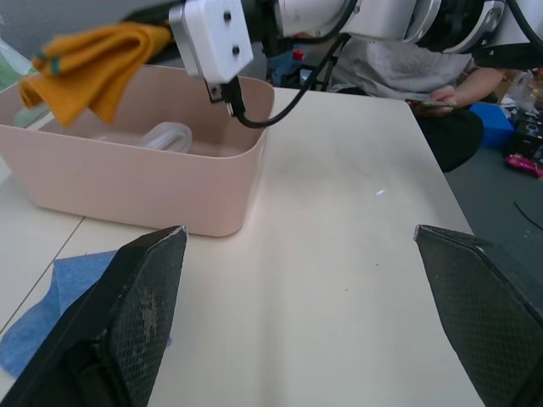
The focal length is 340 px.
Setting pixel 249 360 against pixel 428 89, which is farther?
pixel 428 89

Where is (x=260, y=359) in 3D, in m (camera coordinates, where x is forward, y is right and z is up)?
(0.240, -0.008, -0.115)

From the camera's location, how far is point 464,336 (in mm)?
76

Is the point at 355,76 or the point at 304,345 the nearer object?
the point at 304,345

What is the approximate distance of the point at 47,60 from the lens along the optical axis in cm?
21.2

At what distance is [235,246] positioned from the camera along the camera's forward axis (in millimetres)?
321

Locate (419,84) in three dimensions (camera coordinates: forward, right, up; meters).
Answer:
(0.949, 0.419, 0.331)

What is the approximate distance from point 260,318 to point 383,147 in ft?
1.054

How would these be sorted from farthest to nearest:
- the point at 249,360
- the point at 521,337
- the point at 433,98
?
the point at 433,98 → the point at 249,360 → the point at 521,337

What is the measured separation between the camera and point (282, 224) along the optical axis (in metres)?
0.346

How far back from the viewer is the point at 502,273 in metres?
0.065

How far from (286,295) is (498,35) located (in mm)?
276

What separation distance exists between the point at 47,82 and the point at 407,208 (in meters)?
0.352

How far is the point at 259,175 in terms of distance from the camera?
1.331 ft

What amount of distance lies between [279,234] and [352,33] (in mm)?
189

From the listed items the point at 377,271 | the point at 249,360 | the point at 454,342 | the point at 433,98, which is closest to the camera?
the point at 454,342

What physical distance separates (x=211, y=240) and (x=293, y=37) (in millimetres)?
192

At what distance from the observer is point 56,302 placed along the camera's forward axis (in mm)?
258

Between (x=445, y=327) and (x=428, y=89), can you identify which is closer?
(x=445, y=327)

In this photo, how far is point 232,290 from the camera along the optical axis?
0.284 metres

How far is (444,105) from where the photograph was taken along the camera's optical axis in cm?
94.6

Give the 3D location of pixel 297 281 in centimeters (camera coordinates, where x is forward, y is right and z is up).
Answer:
(29.3, 2.2, -7.0)

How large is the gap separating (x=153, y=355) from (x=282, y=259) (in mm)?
243
